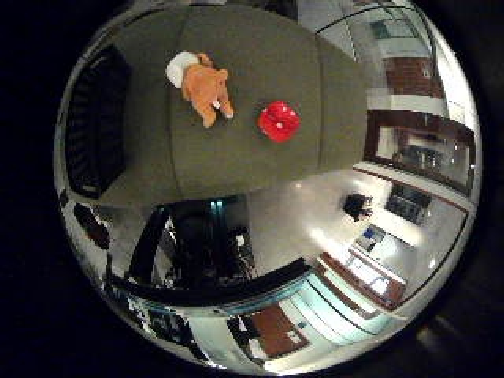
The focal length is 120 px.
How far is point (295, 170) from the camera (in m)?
0.470
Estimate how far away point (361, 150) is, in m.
0.710
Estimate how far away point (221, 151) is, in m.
0.332
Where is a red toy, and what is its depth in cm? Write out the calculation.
Location: (279, 120)
Opposite edges: (266, 109), (292, 136)
Size in pixels = √((292 - 266)² + (136 - 109)²) = 37 px
Actual size ≈ 10.8 cm
Depth = focal length · actual size / size in pixels = 120 · 10.8 / 37 = 35.0 cm
